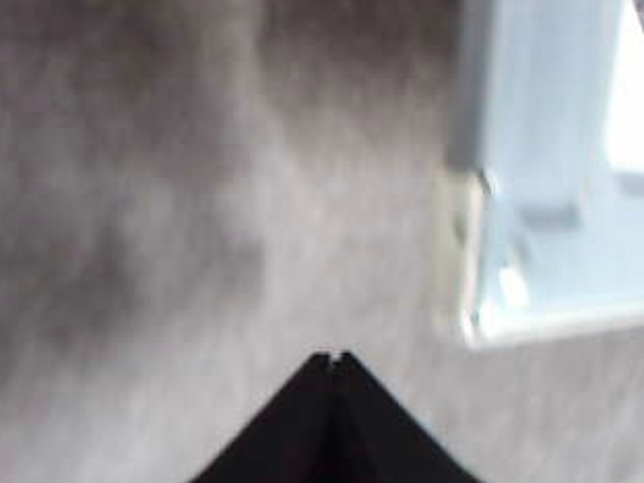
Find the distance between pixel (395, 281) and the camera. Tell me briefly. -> Approximately 174 mm.
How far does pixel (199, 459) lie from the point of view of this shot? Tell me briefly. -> Estimated at 149 mm.
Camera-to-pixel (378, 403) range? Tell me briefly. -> Close to 114 mm.
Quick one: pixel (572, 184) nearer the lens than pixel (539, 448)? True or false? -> true
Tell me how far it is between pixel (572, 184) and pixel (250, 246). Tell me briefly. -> Straight line: 52 mm.
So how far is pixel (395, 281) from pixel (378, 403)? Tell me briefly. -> Around 62 mm, point to point.
